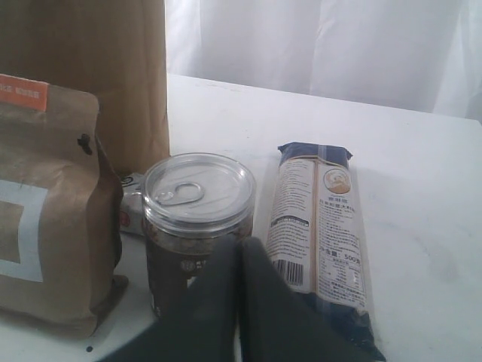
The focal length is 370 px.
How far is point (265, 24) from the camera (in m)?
0.76
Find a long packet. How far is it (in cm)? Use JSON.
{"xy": [320, 219], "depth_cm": 37.7}
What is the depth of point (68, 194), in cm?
24.2
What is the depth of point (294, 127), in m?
0.62
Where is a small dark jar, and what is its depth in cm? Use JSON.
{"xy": [196, 234], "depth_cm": 23.7}
